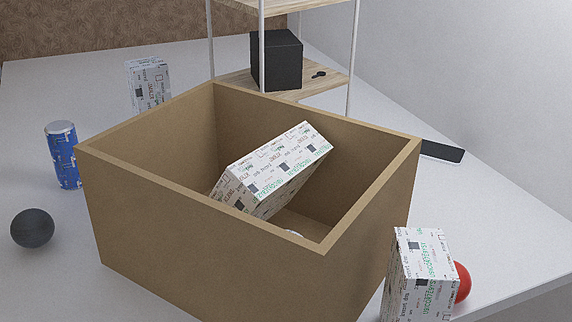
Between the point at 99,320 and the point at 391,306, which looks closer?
the point at 391,306

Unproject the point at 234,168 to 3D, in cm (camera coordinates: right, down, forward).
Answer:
(-6.8, 1.0, 64.3)

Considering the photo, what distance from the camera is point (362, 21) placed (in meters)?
1.414

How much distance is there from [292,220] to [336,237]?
0.374m

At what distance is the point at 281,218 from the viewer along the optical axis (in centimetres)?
90.1

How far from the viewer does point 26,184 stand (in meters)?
0.984

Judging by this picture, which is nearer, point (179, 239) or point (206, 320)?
point (179, 239)

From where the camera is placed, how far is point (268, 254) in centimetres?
55.1

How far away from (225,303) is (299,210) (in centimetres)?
29.8

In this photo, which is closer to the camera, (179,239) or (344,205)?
(179,239)

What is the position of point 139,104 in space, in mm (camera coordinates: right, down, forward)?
(-317, -122, 1057)

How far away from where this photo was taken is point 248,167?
65.7 centimetres

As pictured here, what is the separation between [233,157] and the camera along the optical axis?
0.942 m

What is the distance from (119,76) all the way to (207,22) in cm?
64.3

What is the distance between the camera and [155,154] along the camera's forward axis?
2.665 ft

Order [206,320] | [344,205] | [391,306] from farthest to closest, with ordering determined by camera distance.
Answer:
[344,205]
[206,320]
[391,306]

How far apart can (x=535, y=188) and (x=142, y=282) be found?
0.760 m

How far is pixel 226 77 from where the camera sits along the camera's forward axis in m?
0.997

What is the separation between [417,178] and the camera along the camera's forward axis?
1026 mm

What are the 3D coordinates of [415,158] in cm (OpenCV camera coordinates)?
(18.9, -0.4, 71.6)

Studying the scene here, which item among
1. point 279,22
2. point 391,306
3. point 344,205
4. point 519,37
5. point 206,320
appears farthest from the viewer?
point 279,22

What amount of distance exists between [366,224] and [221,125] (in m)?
0.414

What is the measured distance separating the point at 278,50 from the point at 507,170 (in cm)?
54.3
